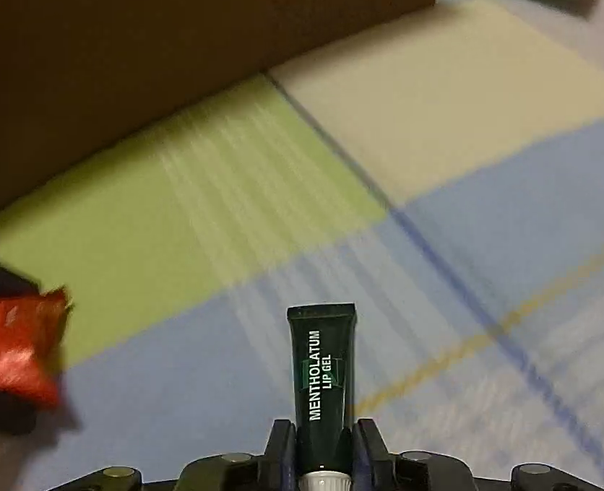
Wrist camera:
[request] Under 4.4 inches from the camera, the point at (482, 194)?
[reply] nope
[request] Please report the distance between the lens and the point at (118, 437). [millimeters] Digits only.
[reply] 169
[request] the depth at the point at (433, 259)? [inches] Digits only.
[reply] 8.0
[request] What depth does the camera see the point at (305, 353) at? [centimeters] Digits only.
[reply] 14.4
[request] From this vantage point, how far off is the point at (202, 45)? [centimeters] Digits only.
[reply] 26.9
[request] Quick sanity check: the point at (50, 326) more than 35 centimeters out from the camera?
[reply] nope
